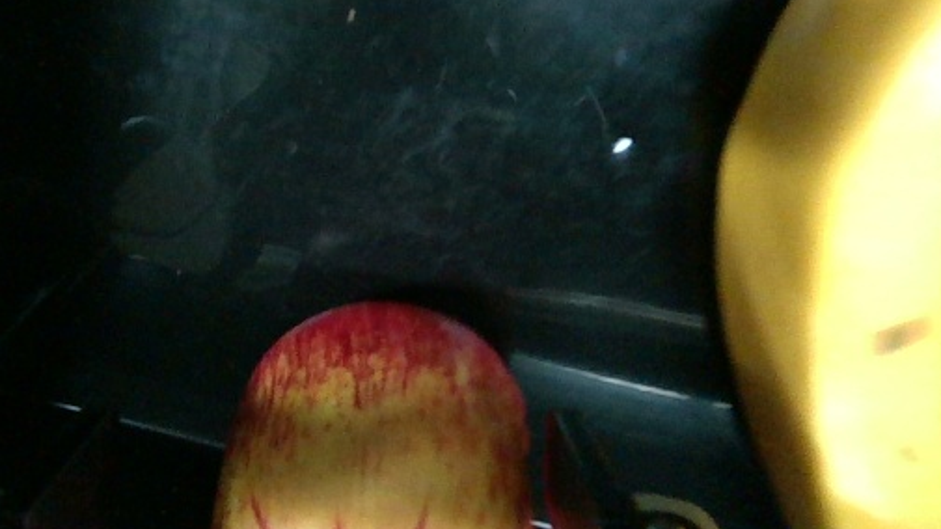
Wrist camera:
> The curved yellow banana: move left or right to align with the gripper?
Left
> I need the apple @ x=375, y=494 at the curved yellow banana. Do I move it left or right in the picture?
Right
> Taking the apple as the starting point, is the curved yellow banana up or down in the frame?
Up
